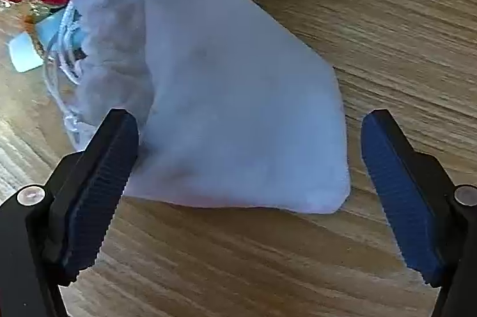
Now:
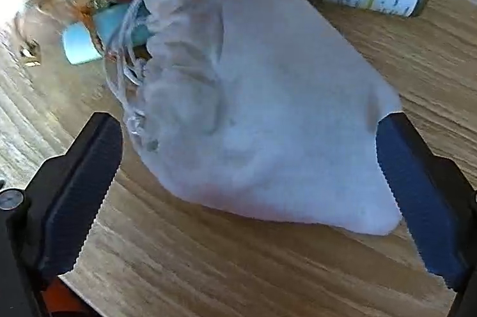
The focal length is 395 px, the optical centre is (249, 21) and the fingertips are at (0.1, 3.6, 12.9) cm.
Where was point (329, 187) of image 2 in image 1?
[271, 169]
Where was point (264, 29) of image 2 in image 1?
[190, 18]
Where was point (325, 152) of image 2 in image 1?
[264, 135]
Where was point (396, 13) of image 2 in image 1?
out of view
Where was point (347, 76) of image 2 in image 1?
[280, 56]
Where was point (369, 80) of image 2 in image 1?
[303, 57]
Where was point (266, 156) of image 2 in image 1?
[202, 144]
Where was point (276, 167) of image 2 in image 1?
[214, 154]
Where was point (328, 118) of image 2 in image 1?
[264, 100]
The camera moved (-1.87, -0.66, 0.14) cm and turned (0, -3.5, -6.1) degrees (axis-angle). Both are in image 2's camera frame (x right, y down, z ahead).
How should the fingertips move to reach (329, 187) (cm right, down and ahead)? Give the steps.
Same point in image 1: (271, 169)
Lens distortion: too large to triangulate
Depth ≈ 12.0 cm
Right of the camera ≈ 2.6 cm
Down from the camera ≈ 5.5 cm
From the fingertips = (right, down, depth) - fingertips = (2.6, 5.5, 12.0) - (0.1, 3.6, 12.9) = (2.5, 1.9, -0.9) cm
Between the fingers? maybe
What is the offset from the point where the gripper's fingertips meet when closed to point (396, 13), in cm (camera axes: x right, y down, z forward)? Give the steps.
Same point in image 1: out of view, so can't triangulate
Depth ≈ 17.5 cm
Right of the camera ≈ 6.8 cm
Down from the camera ≈ -0.4 cm
From the fingertips = (right, down, depth) - fingertips = (6.8, -0.4, 17.5) - (0.1, 3.6, 12.9) = (6.7, -4.0, 4.6) cm
Between the fingers? no
